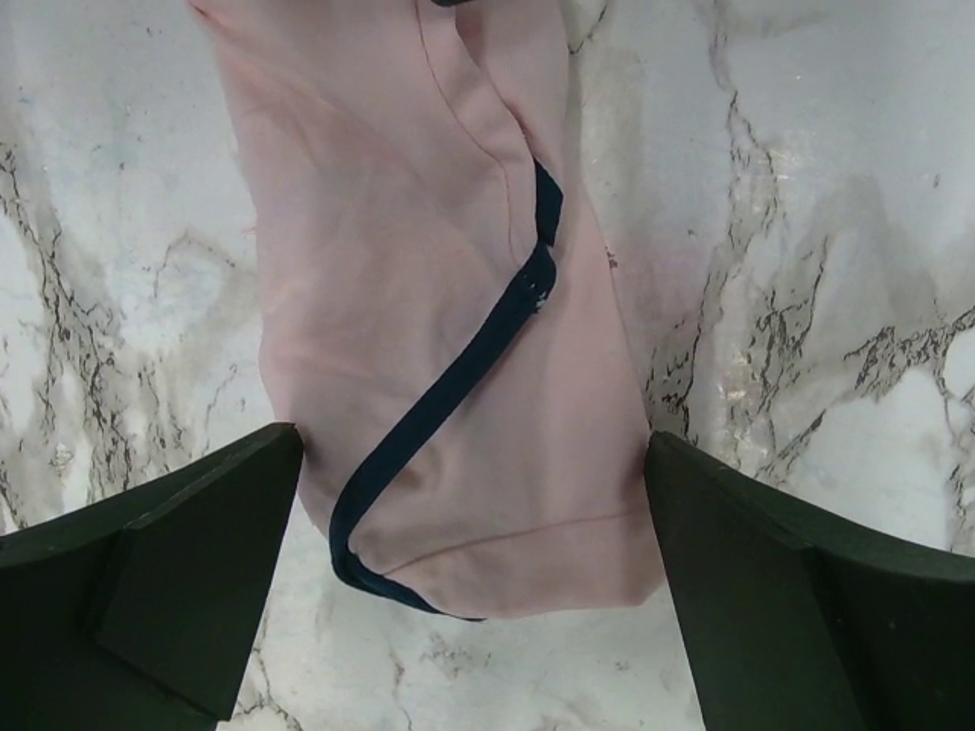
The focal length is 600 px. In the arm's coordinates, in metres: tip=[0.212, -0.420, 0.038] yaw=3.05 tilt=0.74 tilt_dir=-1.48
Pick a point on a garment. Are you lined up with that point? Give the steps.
Garment: at (445, 357)
Spot straight below the gripper: (469, 443)
Error right in the picture ≈ -0.005 m
Error up in the picture ≈ 0.023 m
Picture right, in the arm's axes = (cos(yaw), sin(yaw)) = (cos(3.05), sin(3.05)) = (-0.996, 0.091)
Picture up, in the arm's axes = (-sin(yaw), cos(yaw)) = (-0.091, -0.996)
Move = error right * picture right + error up * picture up = -0.005 * (-0.996, 0.091) + 0.023 * (-0.091, -0.996) = (0.003, -0.023) m
New position = tip + move = (0.212, -0.420) + (0.003, -0.023) = (0.215, -0.443) m
Length of the move = sqrt(0.003^2 + (-0.023)^2) = 0.023 m
Lined up (within 0.02 m)? 0.023 >= 0.02, so no
